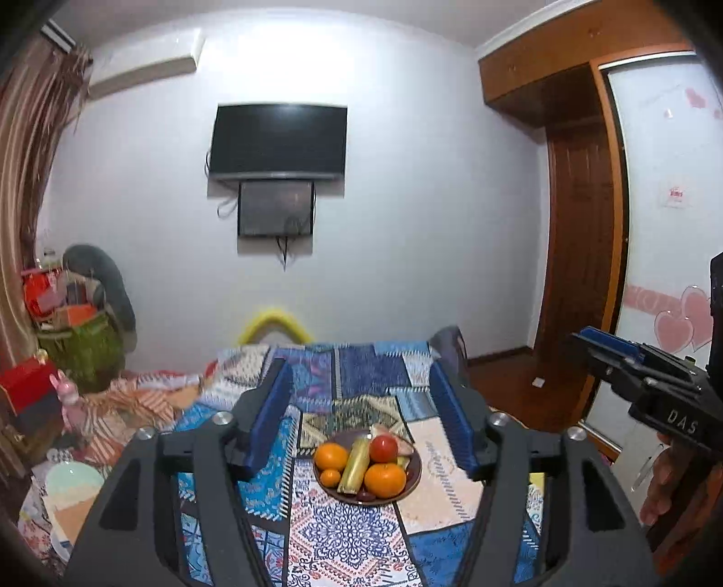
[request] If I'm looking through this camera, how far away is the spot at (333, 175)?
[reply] 138 centimetres
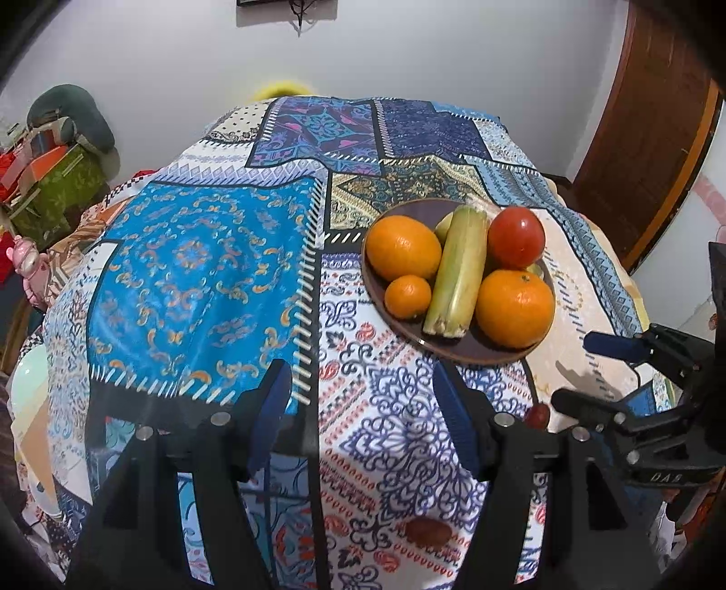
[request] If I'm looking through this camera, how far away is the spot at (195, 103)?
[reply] 85 centimetres
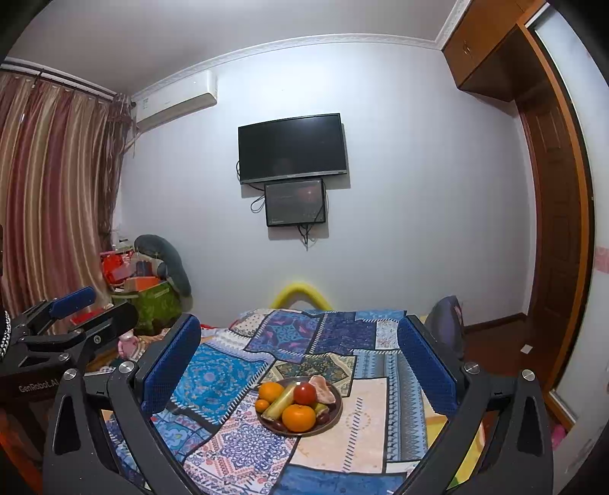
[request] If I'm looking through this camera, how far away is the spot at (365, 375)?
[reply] 55 centimetres
